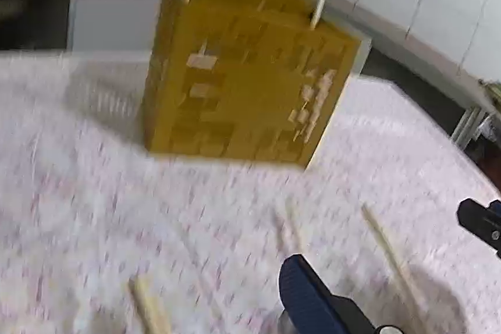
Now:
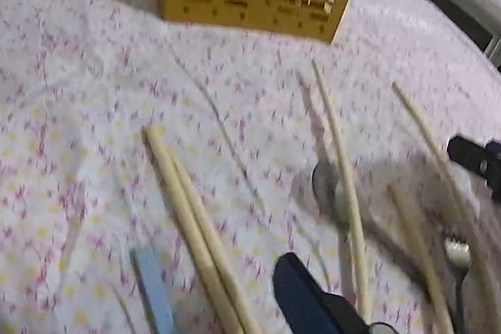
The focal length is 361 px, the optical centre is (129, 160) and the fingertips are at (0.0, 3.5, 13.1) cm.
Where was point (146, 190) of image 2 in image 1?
out of view
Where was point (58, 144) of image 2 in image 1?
[54, 293]
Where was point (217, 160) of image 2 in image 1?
[196, 308]
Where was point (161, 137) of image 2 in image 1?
[146, 289]
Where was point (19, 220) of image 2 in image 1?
out of view
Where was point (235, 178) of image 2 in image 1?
[211, 324]
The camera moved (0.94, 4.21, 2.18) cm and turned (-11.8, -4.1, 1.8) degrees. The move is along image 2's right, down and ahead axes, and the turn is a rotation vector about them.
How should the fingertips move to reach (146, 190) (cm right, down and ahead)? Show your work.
Same point in image 1: out of view, so can't triangulate
Depth ≈ 16.2 cm
Right of the camera = (x - centre x) × depth / focal length = (146 - 129) × 16.2 / 361 = 0.8 cm
Down from the camera = (y - centre y) × depth / focal length = (190 - 160) × 16.2 / 361 = 1.3 cm
From the fingertips = (right, down, depth) - fingertips = (0.8, 1.3, 16.2) - (0.0, 3.5, 13.1) = (0.8, -2.2, 3.1) cm
Between the fingers? no
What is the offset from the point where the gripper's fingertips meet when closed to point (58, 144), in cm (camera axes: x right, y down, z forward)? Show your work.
Same point in image 1: (54, 293)
Lens distortion: too large to triangulate
Depth ≈ 17.4 cm
Right of the camera = (x - centre x) × depth / focal length = (58 - 129) × 17.4 / 361 = -3.4 cm
Down from the camera = (y - centre y) × depth / focal length = (144 - 160) × 17.4 / 361 = -0.8 cm
From the fingertips = (right, down, depth) - fingertips = (-3.4, -0.8, 17.4) - (0.0, 3.5, 13.1) = (-3.4, -4.3, 4.3) cm
Between the fingers? no
